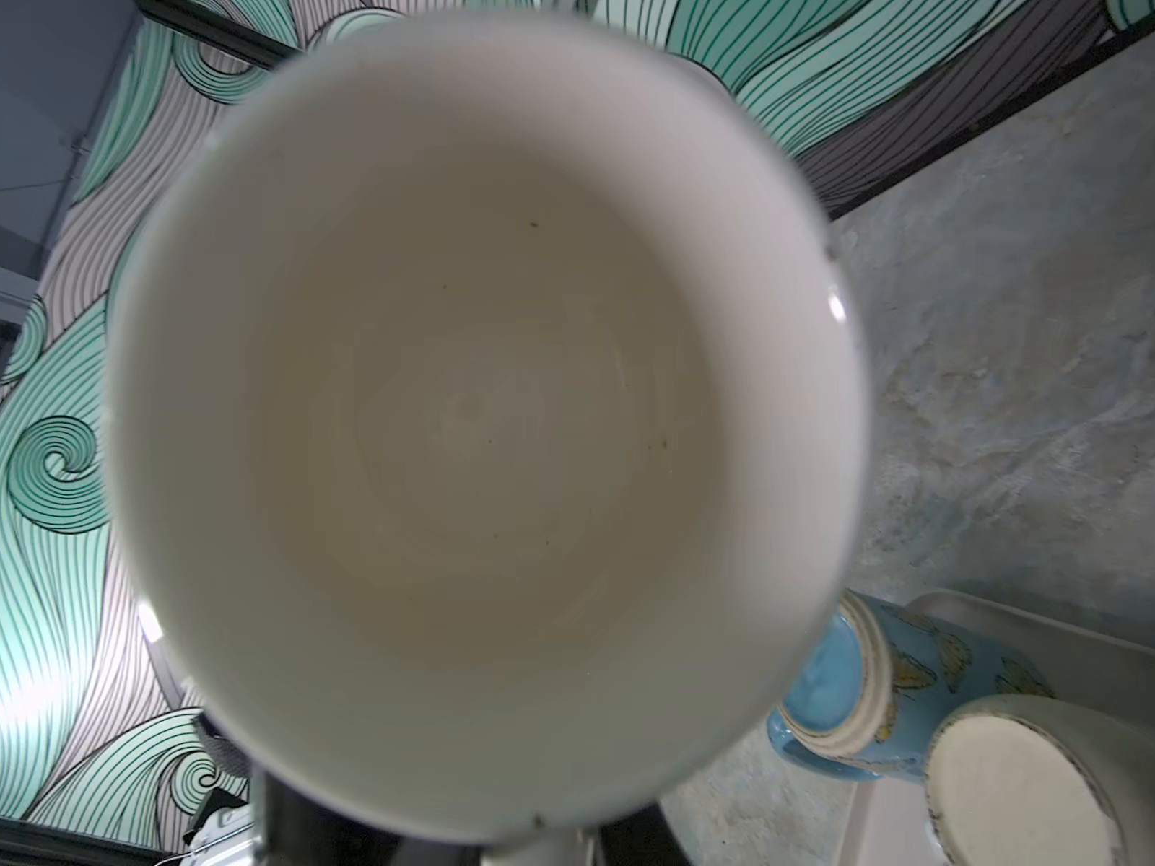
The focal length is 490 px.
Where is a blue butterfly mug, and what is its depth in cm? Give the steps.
Pixel: (894, 669)
Endpoints: (883, 775), (945, 621)
Apparent size = √((945 − 883)² + (775 − 621)²) = 166 px
True size ≈ 8.4 cm
Depth = focal length × true size / apparent size = 490 × 8.4 / 166 = 24.8 cm
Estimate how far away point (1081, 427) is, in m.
0.289
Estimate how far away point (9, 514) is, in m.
0.647
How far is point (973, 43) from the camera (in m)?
0.399
